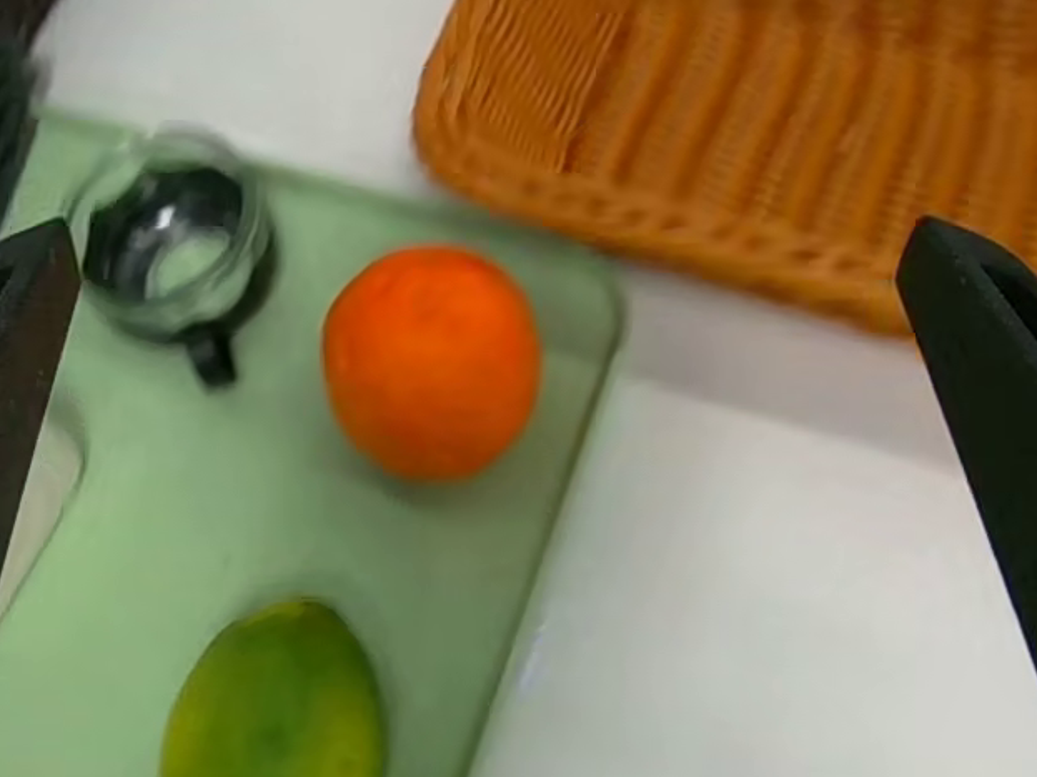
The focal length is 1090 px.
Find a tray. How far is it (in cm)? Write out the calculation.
Position in the image: (230, 514)
Edge pixels: (76, 490), (522, 613)
Span in pixels = sqrt((522 - 76)^2 + (613 - 490)^2) = 463 px
True span ≈ 17.0 cm
Depth = focal length * true span / span in pixels = 1090 * 17.0 / 463 = 40.0 cm
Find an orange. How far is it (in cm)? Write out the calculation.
Position in the image: (430, 328)
Edge pixels: (431, 247), (431, 480)
Span in pixels = 480 - 247 = 233 px
True span ≈ 7.4 cm
Depth = focal length * true span / span in pixels = 1090 * 7.4 / 233 = 34.6 cm
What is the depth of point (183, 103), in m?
0.50
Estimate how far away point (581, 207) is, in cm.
33.1
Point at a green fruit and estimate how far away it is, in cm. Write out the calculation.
Position in the image: (275, 752)
Edge pixels: (165, 734), (385, 734)
Span in pixels = 385 - 165 = 220 px
True span ≈ 6.2 cm
Depth = focal length * true span / span in pixels = 1090 * 6.2 / 220 = 30.7 cm
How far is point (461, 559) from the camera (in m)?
0.37
